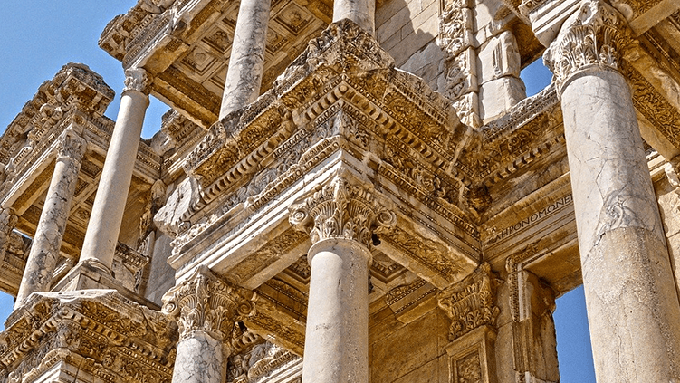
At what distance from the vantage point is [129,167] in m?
18.2

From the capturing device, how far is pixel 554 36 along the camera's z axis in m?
9.66

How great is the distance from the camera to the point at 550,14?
31.8 ft

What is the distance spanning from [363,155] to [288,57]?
30.3ft

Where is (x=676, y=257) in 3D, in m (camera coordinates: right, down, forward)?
(3.71, 0.73, 10.56)

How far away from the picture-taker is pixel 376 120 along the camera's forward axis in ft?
38.7

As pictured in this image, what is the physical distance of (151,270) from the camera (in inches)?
828

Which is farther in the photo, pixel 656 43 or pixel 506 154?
pixel 506 154

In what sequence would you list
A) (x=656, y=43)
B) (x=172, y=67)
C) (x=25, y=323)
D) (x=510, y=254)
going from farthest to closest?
(x=172, y=67) → (x=25, y=323) → (x=510, y=254) → (x=656, y=43)

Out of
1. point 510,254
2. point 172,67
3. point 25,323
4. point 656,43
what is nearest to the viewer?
point 656,43

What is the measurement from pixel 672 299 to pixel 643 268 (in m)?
0.35

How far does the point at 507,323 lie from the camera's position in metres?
11.9

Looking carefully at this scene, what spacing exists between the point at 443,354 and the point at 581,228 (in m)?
4.50

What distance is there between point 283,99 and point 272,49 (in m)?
8.30

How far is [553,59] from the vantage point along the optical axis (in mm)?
9395

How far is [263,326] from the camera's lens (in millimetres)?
13195

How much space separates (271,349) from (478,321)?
4.77 m

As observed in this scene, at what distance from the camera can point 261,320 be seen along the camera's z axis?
13.1 metres

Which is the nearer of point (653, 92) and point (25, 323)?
point (653, 92)

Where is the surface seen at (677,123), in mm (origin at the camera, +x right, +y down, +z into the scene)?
(3801, -766, 10815)

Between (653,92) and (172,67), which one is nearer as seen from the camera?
(653,92)

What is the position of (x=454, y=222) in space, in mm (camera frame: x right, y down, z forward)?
(1465, 392, 12377)

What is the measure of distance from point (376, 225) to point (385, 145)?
114 centimetres
